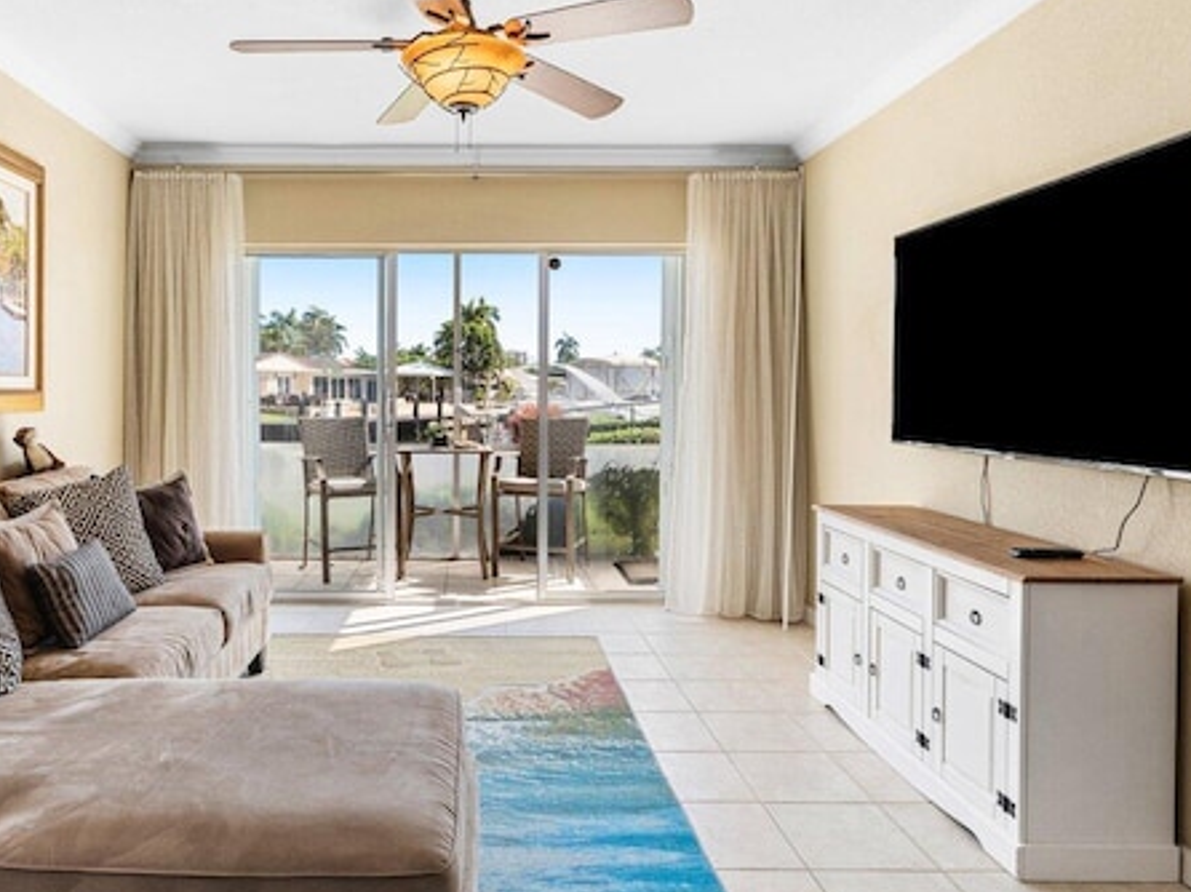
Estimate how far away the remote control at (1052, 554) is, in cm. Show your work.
Edge pixels: (1010, 553), (1084, 553)
Real size across the line of sight ≈ 20.9 cm
Apparent size = 1084 - 1010 = 74 px
Focal length ≈ 980 px
Depth = focal length * real size / apparent size = 980 * 20.9 / 74 = 276.8 cm
